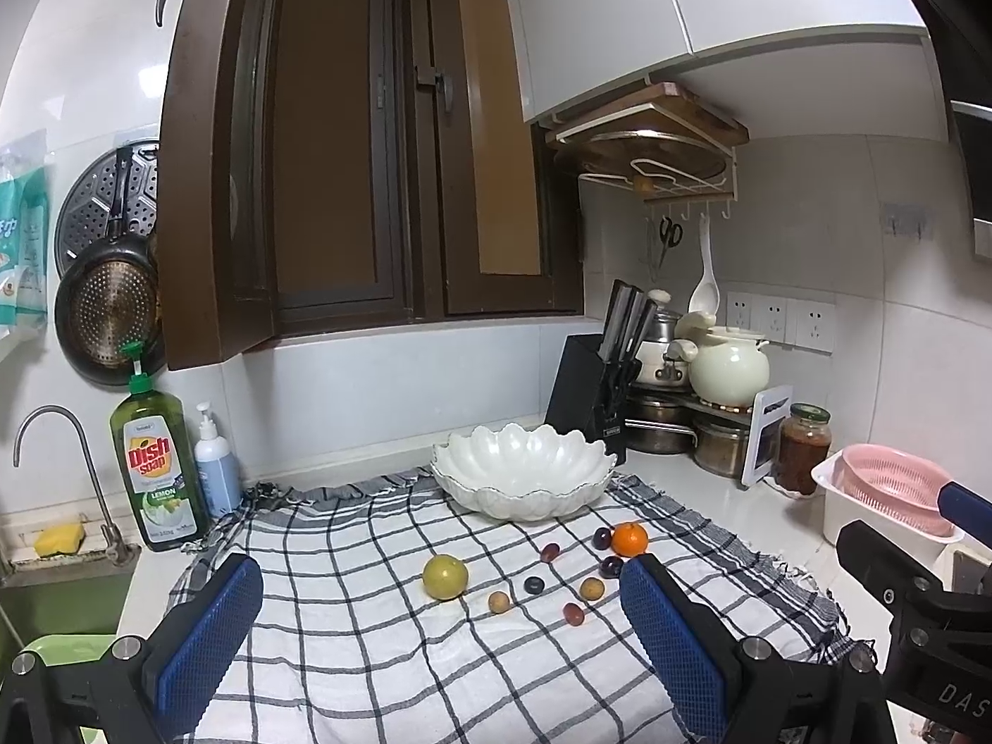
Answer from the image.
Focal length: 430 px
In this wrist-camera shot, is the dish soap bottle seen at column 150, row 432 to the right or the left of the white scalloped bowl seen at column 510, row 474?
Left
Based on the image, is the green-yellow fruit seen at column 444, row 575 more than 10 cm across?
No
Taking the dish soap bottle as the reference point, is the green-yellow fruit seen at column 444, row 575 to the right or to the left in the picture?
Right
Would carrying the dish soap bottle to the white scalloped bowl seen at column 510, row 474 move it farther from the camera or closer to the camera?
Farther
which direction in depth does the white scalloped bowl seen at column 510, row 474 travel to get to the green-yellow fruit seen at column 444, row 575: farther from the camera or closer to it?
Closer
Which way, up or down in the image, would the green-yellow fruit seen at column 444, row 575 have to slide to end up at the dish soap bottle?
Up
